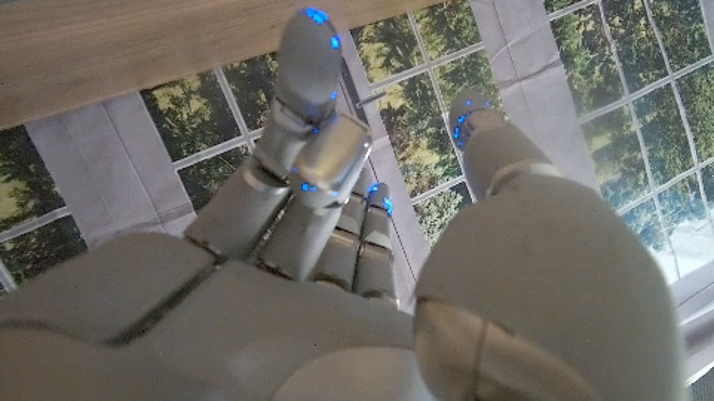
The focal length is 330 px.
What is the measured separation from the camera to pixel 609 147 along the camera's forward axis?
625mm

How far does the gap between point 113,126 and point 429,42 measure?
0.510 metres

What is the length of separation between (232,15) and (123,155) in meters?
0.276

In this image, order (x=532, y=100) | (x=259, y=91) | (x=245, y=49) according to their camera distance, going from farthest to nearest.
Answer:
(x=532, y=100) → (x=259, y=91) → (x=245, y=49)

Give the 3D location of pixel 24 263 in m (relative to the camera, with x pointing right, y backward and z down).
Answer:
(-0.474, -0.537, 0.084)

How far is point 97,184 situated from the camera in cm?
53.5

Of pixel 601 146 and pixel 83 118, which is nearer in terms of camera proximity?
pixel 83 118

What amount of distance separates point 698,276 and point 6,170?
1.268 metres

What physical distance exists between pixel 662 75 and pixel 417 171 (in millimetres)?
574

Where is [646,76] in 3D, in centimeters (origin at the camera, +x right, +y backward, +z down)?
(60.6, -63.2, -24.0)

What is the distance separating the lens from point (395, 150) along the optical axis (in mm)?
580

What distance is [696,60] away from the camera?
644 millimetres

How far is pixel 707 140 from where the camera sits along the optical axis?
25.59 inches

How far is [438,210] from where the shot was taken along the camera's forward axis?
597 mm

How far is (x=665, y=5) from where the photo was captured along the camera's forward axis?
635 millimetres

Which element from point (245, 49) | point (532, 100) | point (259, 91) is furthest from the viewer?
point (532, 100)

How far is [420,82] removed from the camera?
57.9cm

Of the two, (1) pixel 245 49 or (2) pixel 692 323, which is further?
(2) pixel 692 323

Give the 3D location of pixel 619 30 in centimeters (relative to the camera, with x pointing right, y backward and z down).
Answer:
(53.7, -62.3, -32.1)

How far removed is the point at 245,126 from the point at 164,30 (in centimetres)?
18.0

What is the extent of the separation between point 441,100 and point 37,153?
612 millimetres

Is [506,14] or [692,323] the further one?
[692,323]

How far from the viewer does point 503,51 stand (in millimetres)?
595
